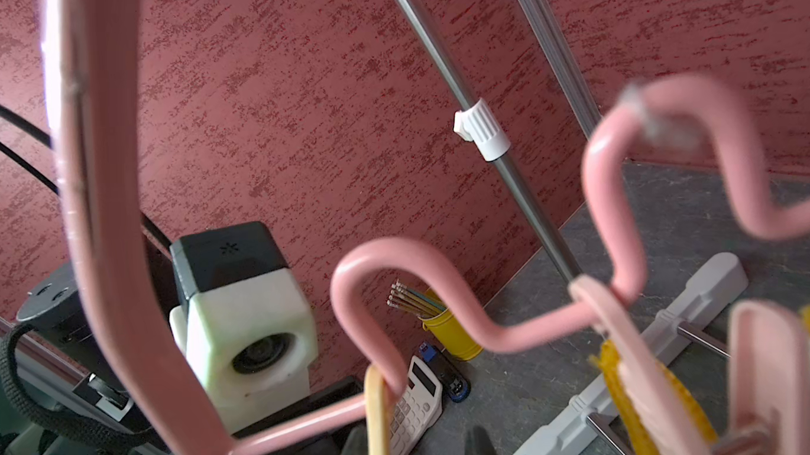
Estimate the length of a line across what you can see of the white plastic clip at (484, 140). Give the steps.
True size ~ 5.2 cm
Edge pixels: (466, 110), (496, 159)
Apparent size = sqrt((496 - 466)**2 + (159 - 110)**2) = 57 px
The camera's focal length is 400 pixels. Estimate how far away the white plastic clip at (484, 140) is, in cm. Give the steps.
Distance = focal length * true size / apparent size = 400 * 5.2 / 57 = 36.5 cm
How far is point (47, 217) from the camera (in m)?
0.596
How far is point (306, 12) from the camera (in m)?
0.664
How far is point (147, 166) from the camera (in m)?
0.628
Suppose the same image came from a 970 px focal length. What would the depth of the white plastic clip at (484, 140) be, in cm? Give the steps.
Distance = focal length * true size / apparent size = 970 * 5.2 / 57 = 88.5 cm
